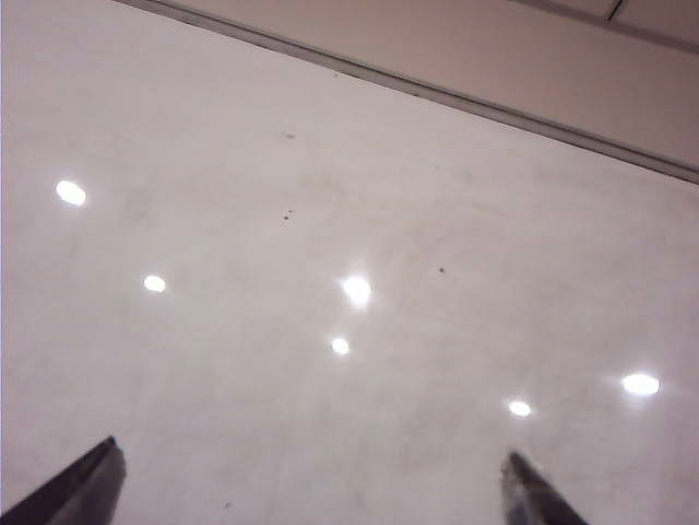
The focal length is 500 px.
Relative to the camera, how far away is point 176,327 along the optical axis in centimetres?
34.3

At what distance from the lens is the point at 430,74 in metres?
0.435

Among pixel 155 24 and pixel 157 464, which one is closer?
pixel 157 464

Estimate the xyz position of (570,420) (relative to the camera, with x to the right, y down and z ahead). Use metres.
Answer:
(0.150, 0.111, 0.348)

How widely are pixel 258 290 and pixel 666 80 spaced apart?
41.3cm

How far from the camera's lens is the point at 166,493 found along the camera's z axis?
315 mm

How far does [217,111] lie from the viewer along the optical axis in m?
0.404

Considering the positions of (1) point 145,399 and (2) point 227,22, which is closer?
(1) point 145,399

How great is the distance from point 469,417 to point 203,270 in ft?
0.700

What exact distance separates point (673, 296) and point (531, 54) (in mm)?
241

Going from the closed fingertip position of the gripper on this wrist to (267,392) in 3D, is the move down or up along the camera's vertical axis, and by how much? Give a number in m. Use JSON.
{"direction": "down", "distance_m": 0.052}

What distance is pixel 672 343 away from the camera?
0.373 meters

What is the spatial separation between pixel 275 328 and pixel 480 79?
0.279 meters

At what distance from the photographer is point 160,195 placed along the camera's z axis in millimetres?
375

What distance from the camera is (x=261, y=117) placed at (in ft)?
1.331

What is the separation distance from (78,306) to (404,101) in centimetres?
29.7

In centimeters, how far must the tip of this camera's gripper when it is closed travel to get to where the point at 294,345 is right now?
25.5

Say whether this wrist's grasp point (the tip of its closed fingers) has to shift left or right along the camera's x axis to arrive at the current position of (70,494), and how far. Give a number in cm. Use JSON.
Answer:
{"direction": "left", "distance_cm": 3.5}

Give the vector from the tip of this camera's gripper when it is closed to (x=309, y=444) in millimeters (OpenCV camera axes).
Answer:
(-22, 85, 235)

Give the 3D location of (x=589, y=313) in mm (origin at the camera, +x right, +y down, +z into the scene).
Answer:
(175, 39, 375)

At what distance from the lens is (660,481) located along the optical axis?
0.341 metres

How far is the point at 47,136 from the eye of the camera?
38.3 centimetres

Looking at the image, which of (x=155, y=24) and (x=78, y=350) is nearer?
(x=78, y=350)

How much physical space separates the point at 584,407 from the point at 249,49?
38.7cm

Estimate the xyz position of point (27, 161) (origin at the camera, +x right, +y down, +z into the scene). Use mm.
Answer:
(-246, -75, 374)
